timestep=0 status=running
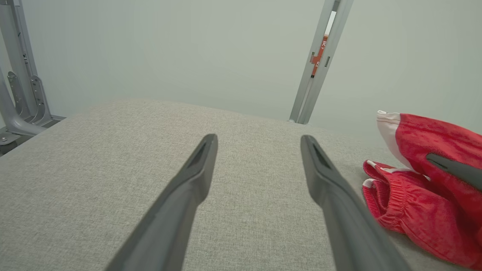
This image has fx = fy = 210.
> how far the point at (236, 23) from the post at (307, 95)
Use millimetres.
Around 357 millimetres, point to point.
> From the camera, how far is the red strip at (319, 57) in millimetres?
It's 693 millimetres away.
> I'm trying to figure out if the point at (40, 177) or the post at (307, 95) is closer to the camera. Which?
It looks like the point at (40, 177) is nearer.
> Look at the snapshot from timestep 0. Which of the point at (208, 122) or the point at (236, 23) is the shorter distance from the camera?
Pretty sure it's the point at (208, 122).
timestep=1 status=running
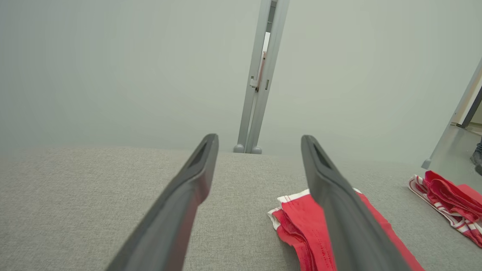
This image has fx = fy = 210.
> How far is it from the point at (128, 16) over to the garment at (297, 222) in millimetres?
It's about 675 millimetres.
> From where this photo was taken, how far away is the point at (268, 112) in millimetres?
763 millimetres from the camera.
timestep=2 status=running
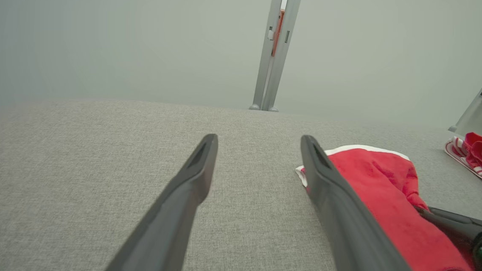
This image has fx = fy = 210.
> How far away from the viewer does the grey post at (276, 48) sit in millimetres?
Around 649 millimetres.
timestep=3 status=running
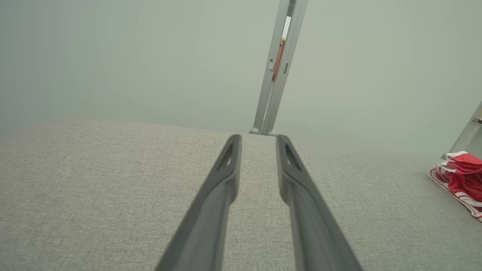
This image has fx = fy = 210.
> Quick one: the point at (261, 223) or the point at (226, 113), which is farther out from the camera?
The point at (226, 113) is deeper.
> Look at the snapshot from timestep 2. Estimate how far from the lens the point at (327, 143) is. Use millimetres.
The point at (327, 143) sits about 341 millimetres away.
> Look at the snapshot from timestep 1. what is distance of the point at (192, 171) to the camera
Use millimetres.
80 millimetres or so.
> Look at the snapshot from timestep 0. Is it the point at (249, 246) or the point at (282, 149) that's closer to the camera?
Looks like the point at (249, 246).
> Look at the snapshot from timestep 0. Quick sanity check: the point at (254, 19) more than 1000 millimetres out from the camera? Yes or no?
No.
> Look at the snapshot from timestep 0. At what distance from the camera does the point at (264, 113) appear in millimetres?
I'd say 814 millimetres.
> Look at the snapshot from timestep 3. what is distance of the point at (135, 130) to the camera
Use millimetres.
413 millimetres, roughly.
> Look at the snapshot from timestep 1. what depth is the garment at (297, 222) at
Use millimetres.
247 millimetres from the camera.
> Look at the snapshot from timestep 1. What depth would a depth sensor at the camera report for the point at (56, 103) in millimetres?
I'd estimate 653 millimetres.
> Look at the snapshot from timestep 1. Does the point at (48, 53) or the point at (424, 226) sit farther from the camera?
The point at (48, 53) sits farther back.
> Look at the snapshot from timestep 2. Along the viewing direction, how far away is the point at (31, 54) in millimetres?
Approximately 594 millimetres.
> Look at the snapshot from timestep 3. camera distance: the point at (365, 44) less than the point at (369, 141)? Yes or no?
Yes.
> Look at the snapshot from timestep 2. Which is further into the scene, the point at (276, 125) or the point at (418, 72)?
The farther one is the point at (418, 72).
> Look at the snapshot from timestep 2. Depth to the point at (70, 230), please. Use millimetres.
Around 180 millimetres.
